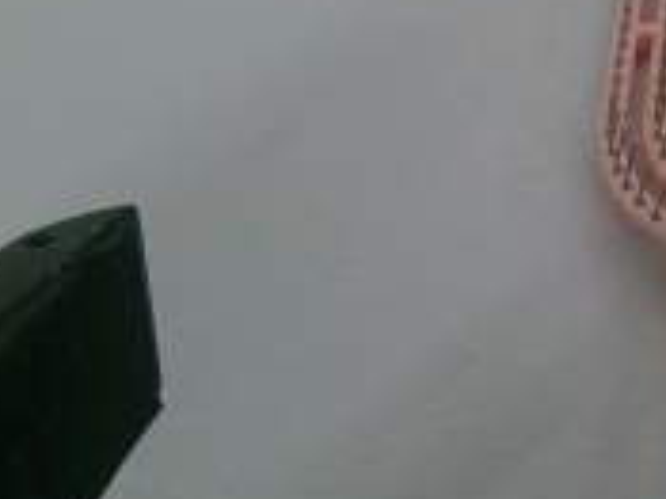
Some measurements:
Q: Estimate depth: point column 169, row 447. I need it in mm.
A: Around 181 mm.
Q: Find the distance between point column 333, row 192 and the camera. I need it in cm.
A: Around 19.4 cm.
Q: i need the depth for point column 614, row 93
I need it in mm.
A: Around 175 mm.
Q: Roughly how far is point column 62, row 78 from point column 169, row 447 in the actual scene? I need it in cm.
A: Around 10.1 cm.
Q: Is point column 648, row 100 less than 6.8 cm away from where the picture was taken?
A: No.
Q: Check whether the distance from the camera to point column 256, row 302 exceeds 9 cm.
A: Yes.
